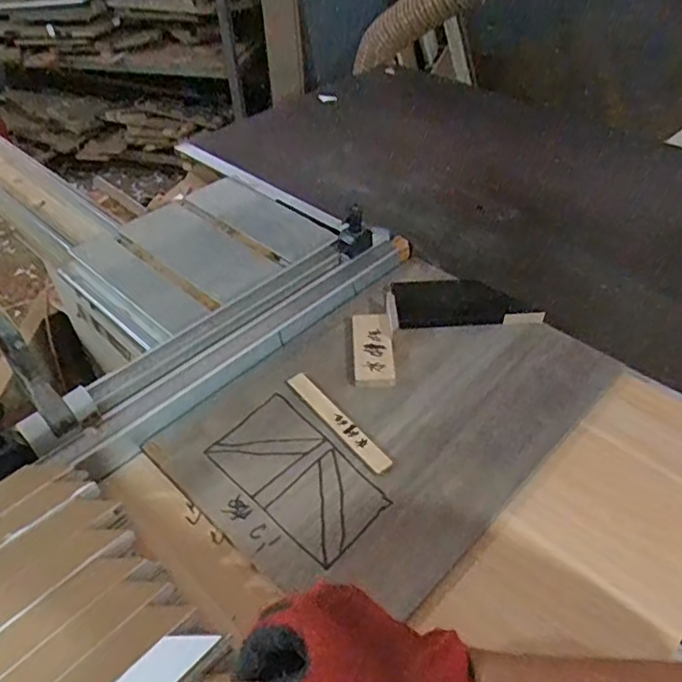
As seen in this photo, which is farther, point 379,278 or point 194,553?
point 379,278

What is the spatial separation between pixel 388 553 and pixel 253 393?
0.860 feet

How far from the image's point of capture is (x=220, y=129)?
2719 millimetres

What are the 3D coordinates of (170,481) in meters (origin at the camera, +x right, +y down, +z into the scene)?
(-0.194, 0.160, 0.685)

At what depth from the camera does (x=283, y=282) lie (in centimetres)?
86.8

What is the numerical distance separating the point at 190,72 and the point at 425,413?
237.5 cm

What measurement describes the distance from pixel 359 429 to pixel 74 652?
0.358m

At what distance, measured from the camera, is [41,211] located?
4.240 ft

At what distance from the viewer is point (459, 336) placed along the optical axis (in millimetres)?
823

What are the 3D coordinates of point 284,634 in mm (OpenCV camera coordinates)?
(-38, 198, 406)

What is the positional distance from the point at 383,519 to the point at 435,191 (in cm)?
81.0

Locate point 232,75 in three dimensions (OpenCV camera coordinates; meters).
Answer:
(-0.456, -1.118, 2.530)

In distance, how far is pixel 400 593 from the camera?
0.600 meters

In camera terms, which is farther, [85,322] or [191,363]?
[85,322]

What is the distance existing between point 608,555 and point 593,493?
73mm

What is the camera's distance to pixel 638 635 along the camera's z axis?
0.557 m

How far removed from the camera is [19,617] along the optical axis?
507 millimetres

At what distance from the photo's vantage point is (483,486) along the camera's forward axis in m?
0.661

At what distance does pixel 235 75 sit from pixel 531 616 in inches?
97.25

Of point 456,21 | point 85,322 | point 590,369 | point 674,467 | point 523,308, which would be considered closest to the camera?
point 674,467

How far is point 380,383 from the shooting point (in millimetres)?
757

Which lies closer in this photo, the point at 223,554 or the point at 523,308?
the point at 223,554

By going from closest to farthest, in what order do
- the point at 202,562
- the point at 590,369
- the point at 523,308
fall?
the point at 202,562 < the point at 590,369 < the point at 523,308
